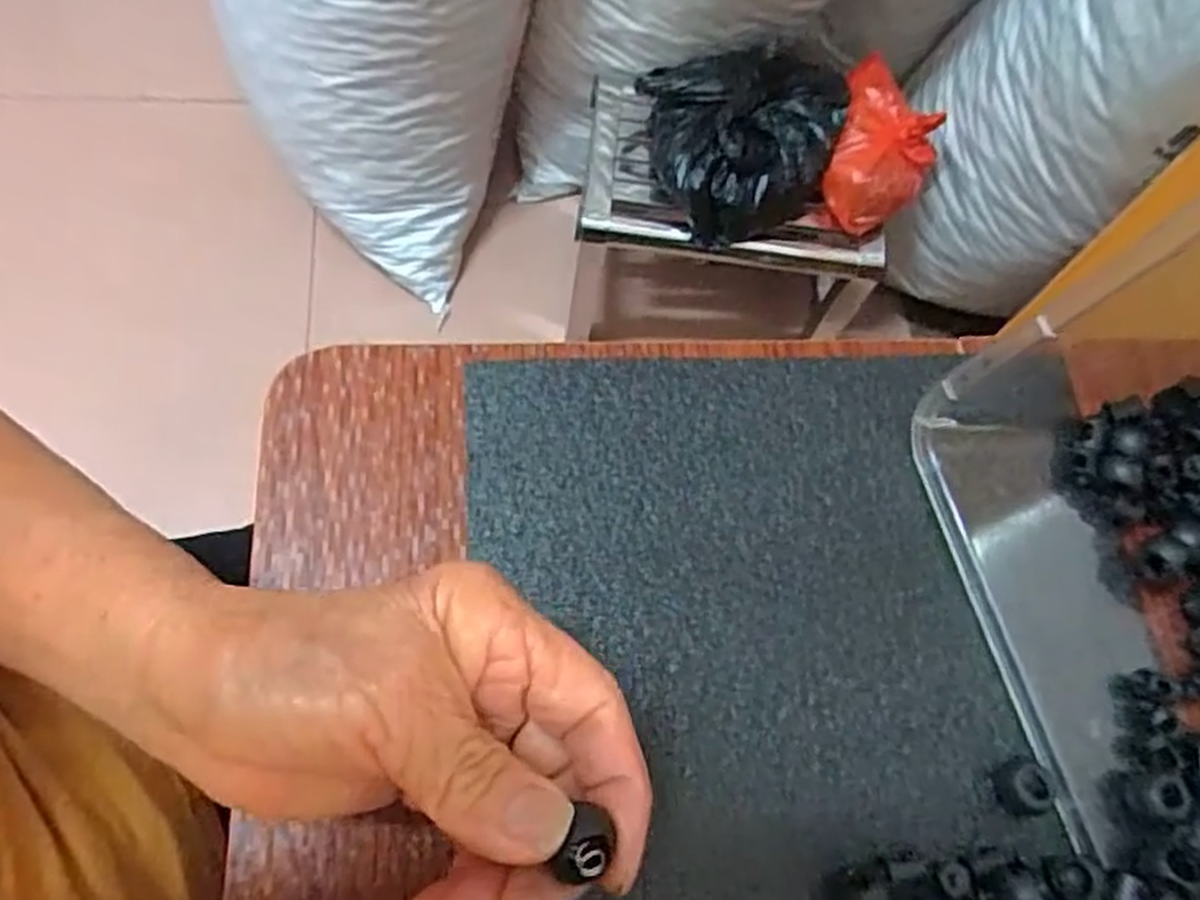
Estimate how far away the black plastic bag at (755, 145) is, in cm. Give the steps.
Endpoints: (635, 92), (849, 92)
True size ≈ 19.6 cm
Apparent size = 849 - 635 = 214 px
Focal length ≈ 840 px
Distance = focal length * true size / apparent size = 840 * 19.6 / 214 = 76.9 cm
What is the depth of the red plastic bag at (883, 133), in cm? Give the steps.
Endpoints: (879, 55), (838, 229)
True size ≈ 16.9 cm
Apparent size = sqrt((879 - 838)^2 + (229 - 55)^2) = 179 px
Distance = focal length * true size / apparent size = 840 * 16.9 / 179 = 79.3 cm
